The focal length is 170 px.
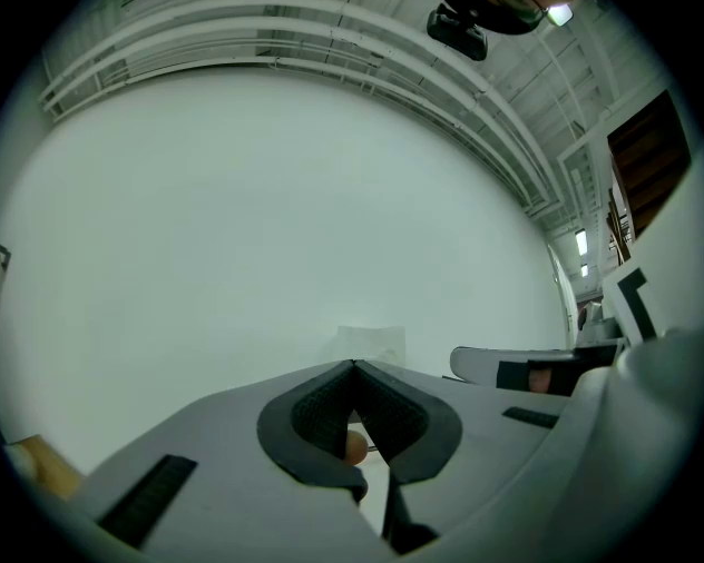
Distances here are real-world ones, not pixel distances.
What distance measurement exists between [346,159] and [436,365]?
0.64 m

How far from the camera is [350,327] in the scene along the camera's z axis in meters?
0.32

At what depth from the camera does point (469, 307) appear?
46.5 centimetres

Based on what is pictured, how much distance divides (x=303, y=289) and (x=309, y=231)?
0.13 meters

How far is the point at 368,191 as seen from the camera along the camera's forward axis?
44.7 cm

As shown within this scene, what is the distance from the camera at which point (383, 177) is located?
0.50 meters

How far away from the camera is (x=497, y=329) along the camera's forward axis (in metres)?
0.50

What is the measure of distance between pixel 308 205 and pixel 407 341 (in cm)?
38.3

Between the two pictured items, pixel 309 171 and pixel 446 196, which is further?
pixel 446 196

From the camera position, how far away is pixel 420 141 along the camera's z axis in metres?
0.74

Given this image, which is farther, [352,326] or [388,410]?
[352,326]

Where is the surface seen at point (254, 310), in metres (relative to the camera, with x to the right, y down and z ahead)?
(-0.169, 0.052, 0.267)

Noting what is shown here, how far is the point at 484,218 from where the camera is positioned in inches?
28.21

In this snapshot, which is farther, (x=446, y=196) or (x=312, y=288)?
(x=446, y=196)

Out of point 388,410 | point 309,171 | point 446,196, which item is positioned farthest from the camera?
point 446,196

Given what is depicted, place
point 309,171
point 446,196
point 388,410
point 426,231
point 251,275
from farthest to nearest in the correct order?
point 446,196, point 426,231, point 309,171, point 251,275, point 388,410

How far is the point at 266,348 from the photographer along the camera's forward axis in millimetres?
256

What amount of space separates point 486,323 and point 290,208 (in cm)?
68.8

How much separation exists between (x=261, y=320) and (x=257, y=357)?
63 mm

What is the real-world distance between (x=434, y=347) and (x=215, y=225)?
22.24 inches

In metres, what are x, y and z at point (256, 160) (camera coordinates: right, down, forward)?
(-0.252, -0.321, 0.353)

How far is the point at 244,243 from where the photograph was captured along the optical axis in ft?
0.96

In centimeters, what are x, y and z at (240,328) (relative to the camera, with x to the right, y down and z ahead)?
(-19.0, 8.1, 25.0)
